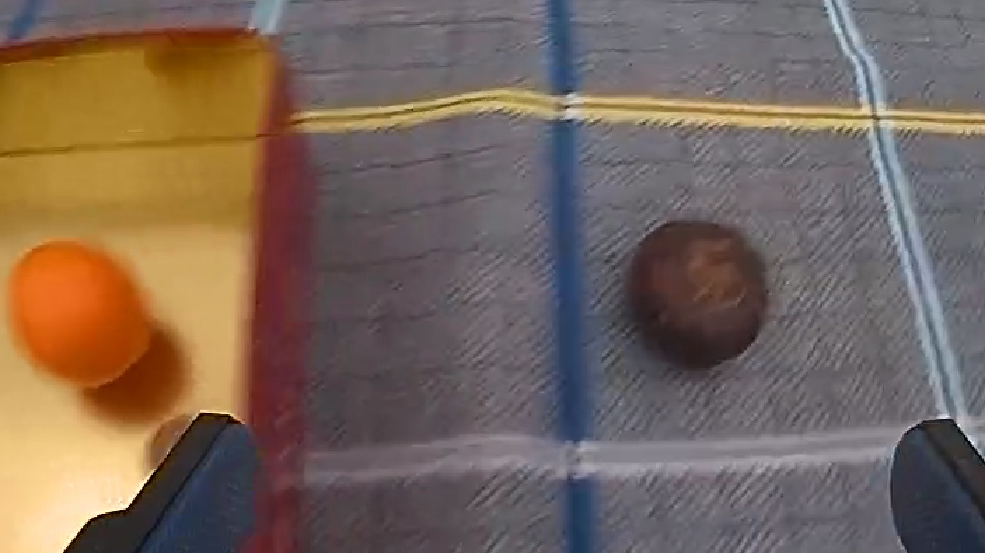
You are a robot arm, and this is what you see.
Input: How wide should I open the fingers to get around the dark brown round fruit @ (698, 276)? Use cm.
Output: 4
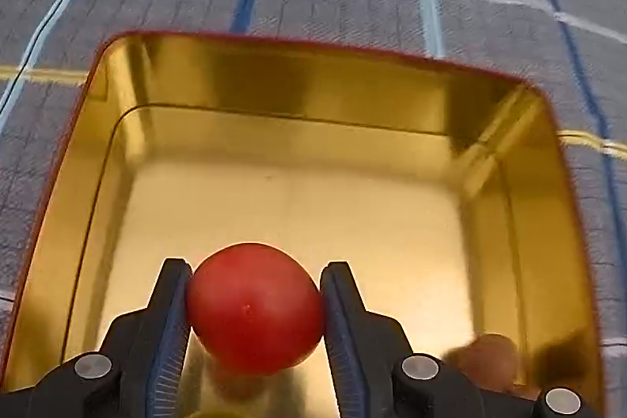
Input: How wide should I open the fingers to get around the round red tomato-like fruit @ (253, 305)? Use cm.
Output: 3
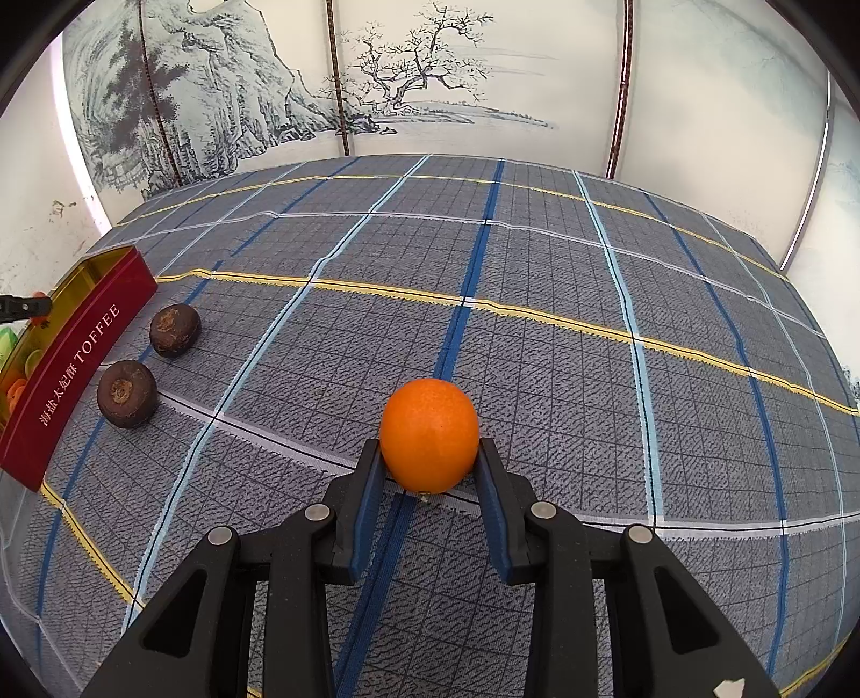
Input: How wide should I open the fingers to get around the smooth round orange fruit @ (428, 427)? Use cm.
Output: 3
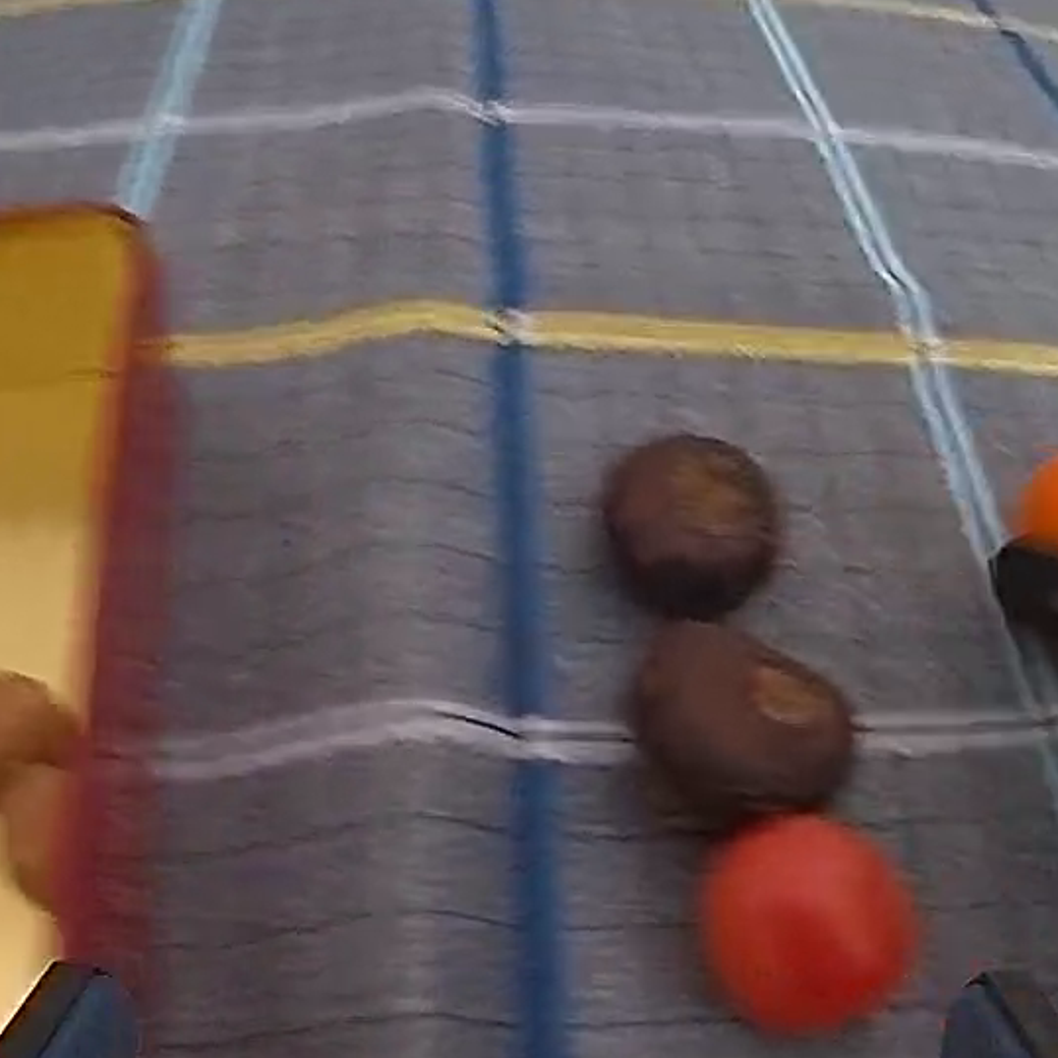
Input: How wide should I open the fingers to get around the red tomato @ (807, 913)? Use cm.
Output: 3
